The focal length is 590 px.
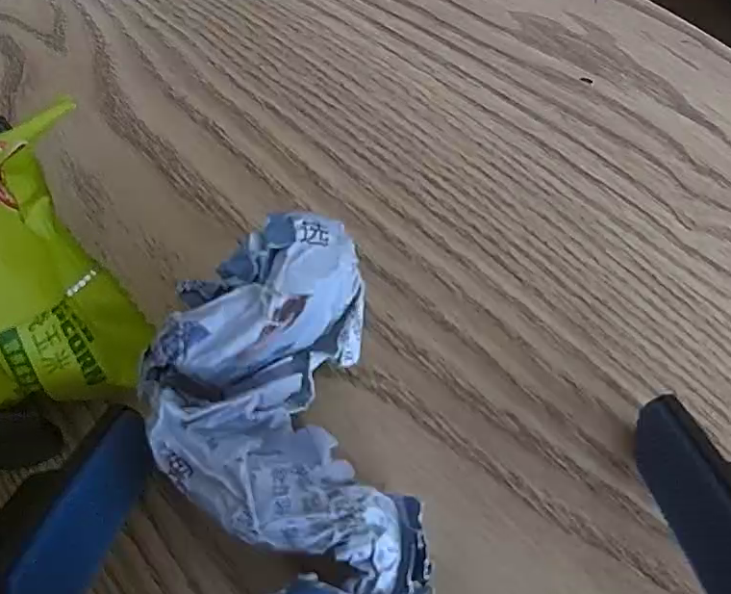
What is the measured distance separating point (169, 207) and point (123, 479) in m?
0.080

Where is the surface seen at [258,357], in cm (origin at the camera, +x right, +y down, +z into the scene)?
(-1.8, 1.0, 9.8)

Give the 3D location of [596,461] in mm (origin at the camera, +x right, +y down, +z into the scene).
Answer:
(48, 35, 114)

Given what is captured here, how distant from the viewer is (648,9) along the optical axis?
19.7 centimetres

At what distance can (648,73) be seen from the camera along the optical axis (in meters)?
0.176

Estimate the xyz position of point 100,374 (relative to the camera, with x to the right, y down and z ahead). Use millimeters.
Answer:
(-53, 16, 110)

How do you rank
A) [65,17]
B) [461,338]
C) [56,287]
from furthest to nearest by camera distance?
[65,17] → [461,338] → [56,287]

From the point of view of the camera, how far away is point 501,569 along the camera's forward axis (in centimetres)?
10.4

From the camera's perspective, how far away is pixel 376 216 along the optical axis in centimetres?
14.9

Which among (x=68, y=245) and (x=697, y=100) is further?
(x=697, y=100)

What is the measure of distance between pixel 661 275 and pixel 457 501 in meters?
0.076

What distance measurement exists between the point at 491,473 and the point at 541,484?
0.41 inches

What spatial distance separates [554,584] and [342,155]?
4.72 inches

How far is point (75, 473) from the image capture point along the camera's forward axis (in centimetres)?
8.6

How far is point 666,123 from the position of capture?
16.3cm

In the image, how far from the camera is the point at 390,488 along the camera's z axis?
0.114m

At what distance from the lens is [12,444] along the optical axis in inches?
4.04

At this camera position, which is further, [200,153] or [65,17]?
[65,17]

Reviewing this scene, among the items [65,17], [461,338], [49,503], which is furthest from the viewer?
[65,17]

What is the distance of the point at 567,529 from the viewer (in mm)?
107

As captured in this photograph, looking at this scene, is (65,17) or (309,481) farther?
(65,17)

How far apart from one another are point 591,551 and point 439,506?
32 millimetres

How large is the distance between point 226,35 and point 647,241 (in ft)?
0.516
